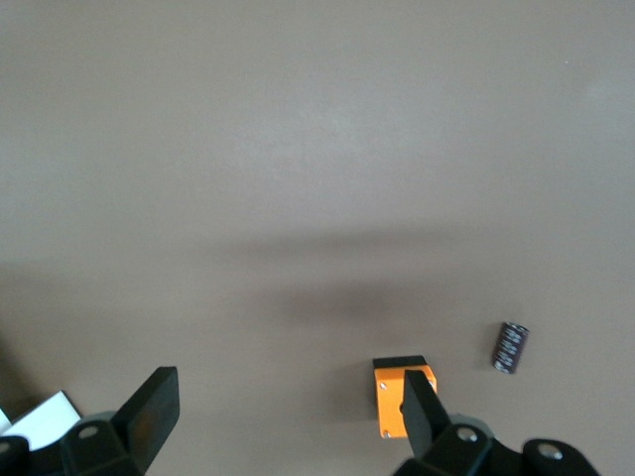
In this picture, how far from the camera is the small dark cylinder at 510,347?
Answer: Depth: 49.9 centimetres.
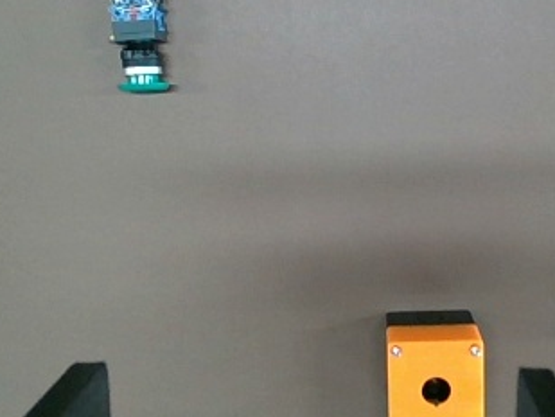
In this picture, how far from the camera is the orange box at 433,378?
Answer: Depth: 53.1 centimetres.
